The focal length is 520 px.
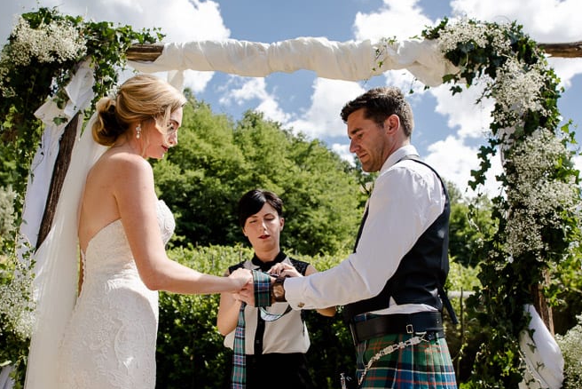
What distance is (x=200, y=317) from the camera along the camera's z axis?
738cm

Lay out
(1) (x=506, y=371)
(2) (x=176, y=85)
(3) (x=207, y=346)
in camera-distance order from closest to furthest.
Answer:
(1) (x=506, y=371)
(2) (x=176, y=85)
(3) (x=207, y=346)

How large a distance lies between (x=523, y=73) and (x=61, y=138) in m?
3.47

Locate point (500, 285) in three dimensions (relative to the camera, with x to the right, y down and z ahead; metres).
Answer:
(1.41, 0.62, 3.55)

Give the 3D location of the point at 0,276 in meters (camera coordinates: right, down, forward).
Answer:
(-2.07, 0.58, 3.61)

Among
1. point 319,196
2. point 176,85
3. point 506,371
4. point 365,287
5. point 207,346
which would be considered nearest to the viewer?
point 365,287

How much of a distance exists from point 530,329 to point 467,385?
554mm

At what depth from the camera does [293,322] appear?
2986mm

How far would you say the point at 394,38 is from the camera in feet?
13.6

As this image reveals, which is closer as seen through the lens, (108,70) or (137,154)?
(137,154)

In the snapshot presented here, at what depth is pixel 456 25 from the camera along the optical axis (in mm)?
3988

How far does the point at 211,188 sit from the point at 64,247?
22.5 m

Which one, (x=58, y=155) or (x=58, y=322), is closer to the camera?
(x=58, y=322)

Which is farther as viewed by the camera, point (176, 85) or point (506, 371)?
point (176, 85)

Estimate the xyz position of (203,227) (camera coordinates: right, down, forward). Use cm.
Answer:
(-415, 158, 2446)

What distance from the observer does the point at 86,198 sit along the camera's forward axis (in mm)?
2281

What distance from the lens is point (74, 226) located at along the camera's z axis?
7.77ft

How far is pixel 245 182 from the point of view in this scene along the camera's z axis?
25.6 metres

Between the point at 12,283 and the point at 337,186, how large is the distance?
2304cm

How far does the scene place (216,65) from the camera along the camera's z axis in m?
4.35

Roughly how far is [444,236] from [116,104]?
1.59 metres

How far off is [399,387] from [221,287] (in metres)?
0.92

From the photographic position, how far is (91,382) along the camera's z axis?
197 centimetres
